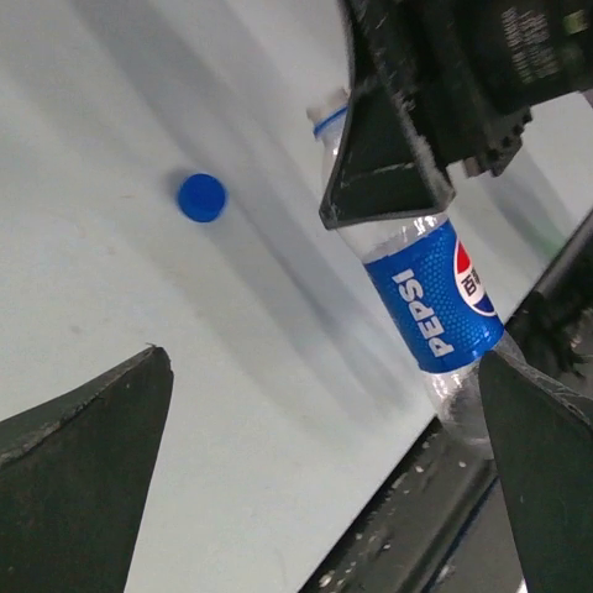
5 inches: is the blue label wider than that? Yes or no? no
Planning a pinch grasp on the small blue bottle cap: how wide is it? 1.2 inches
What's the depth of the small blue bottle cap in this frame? 13.4 inches
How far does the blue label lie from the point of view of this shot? 11.2 inches
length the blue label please 2.9 inches
